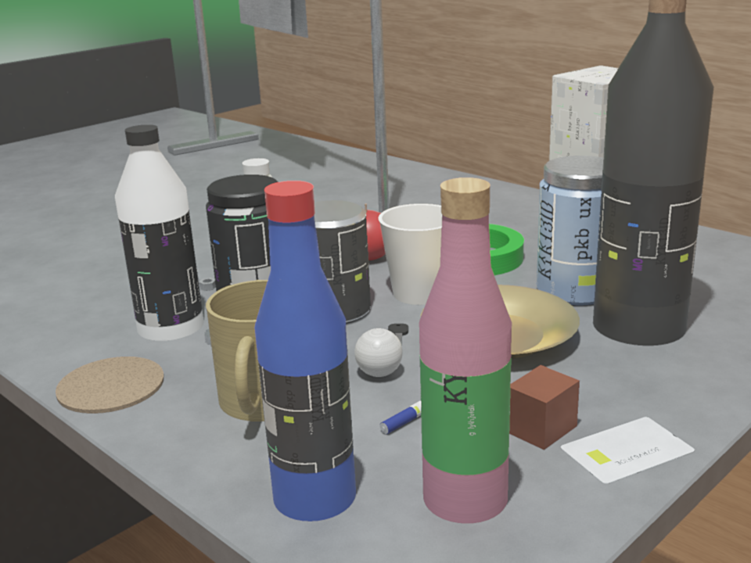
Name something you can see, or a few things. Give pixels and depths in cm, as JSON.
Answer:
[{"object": "coaster", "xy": [109, 385], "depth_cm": 78.5}, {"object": "jar", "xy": [238, 228], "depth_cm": 89.6}]

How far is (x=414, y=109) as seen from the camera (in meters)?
4.695

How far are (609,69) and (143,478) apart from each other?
65.1cm

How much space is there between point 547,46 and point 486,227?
139.55 inches

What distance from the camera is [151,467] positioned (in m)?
0.674

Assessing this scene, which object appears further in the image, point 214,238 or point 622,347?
point 214,238

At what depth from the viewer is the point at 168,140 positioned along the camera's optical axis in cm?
160.8

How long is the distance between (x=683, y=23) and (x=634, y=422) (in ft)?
1.094

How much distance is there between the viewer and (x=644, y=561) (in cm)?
189.7

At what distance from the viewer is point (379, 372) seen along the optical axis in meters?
0.770

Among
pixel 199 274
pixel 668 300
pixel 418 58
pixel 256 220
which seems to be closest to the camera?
pixel 668 300

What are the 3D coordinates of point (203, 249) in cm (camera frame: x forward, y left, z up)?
(109.6, 21.5, 4.0)

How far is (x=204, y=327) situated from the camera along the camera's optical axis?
0.894 m

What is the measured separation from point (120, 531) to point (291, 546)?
1.616 meters

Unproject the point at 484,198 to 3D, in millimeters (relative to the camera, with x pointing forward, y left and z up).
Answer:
(527, -65, 50)

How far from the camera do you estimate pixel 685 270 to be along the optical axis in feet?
2.620

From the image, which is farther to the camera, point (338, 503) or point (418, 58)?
point (418, 58)

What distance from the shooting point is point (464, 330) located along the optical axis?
21.41 inches
